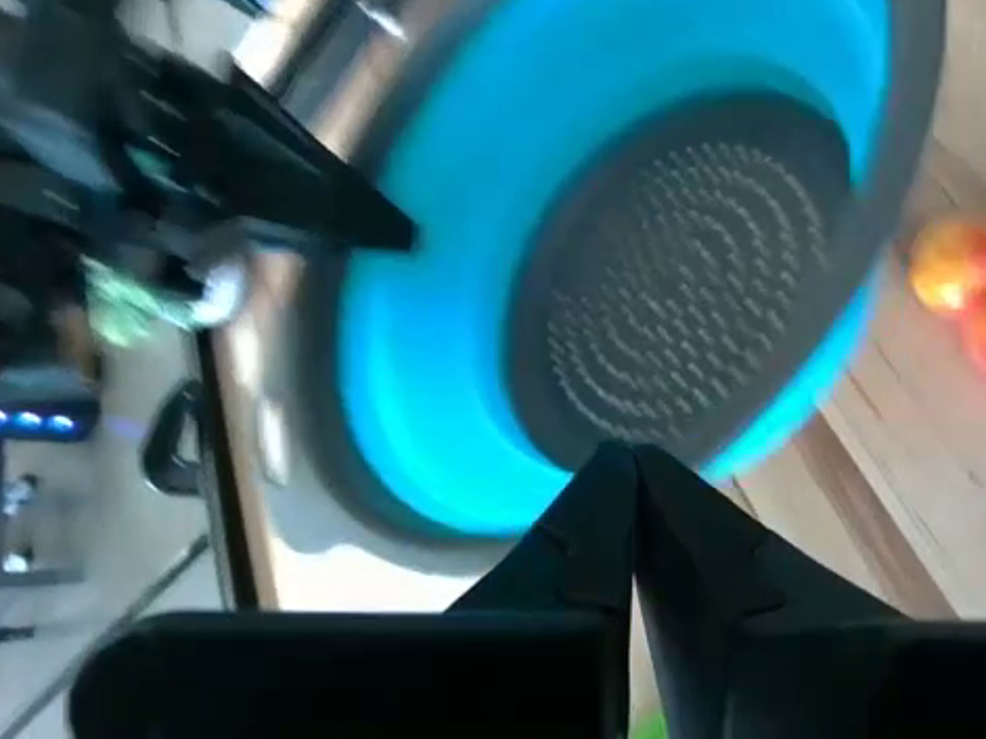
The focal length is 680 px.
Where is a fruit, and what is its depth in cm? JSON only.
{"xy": [968, 264], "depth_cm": 22.3}
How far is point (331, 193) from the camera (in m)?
0.231
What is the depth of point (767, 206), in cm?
19.5
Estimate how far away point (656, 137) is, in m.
0.229
